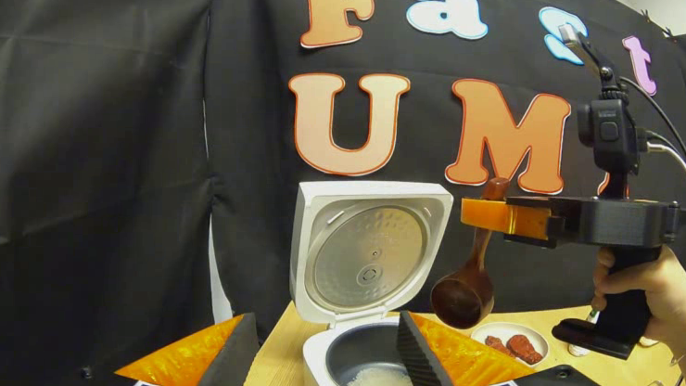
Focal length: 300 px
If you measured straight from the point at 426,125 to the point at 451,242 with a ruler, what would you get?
Around 36.5 cm

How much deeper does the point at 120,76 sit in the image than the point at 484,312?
Around 22.9 cm

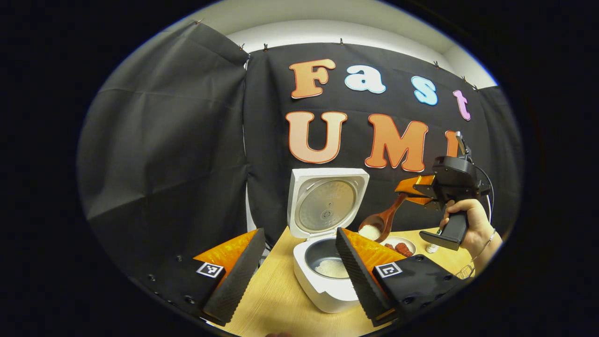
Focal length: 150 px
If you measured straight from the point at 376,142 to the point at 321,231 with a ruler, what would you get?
Around 56.9 cm

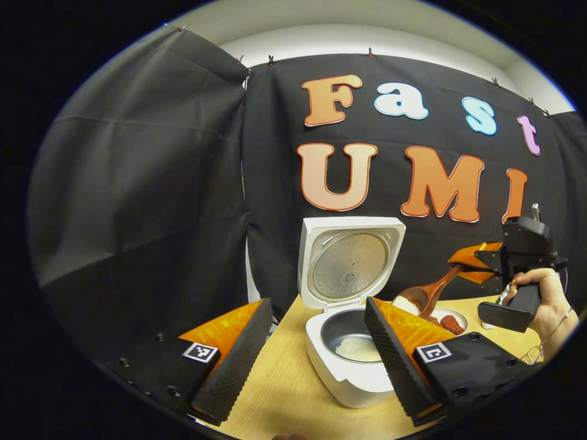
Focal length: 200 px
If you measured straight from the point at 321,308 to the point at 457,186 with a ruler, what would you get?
Around 72.9 cm

